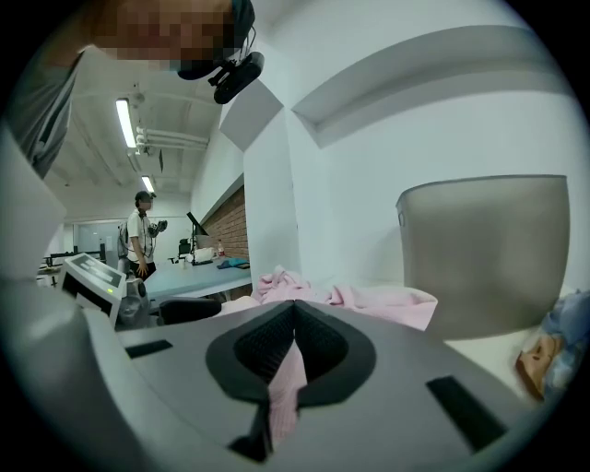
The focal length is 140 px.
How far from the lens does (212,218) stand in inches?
83.63

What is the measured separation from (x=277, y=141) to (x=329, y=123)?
251 millimetres

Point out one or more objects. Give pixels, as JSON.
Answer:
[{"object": "person", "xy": [143, 235]}]

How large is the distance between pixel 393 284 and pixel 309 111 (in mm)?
735

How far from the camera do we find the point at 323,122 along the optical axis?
52.9 cm

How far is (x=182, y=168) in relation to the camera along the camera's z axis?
110.22 inches

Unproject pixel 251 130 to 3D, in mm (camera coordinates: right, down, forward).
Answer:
(-219, -526, 590)

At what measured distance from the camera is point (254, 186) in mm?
628

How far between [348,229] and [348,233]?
0.017 m

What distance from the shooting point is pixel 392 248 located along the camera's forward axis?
0.393 meters

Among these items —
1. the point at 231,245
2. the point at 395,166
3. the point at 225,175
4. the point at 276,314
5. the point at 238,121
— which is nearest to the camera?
the point at 276,314

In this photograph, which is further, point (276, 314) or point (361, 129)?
point (361, 129)

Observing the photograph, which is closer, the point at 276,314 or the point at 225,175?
the point at 276,314

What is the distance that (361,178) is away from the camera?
44.9cm

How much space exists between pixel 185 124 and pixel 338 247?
2.945m

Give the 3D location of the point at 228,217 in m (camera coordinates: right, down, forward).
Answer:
(-0.775, -0.208, 1.525)

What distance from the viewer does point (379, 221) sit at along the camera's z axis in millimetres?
418

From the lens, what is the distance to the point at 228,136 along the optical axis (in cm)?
66.1
